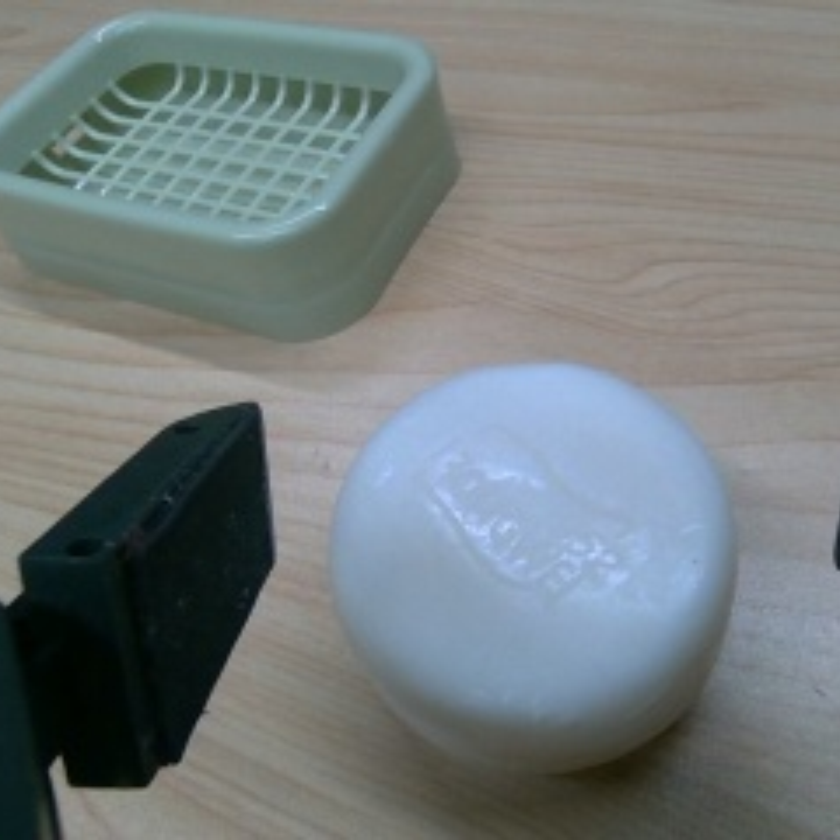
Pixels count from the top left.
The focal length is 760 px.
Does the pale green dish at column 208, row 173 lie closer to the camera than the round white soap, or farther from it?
Farther
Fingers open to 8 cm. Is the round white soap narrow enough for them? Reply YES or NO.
YES
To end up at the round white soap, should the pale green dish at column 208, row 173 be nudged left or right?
Right
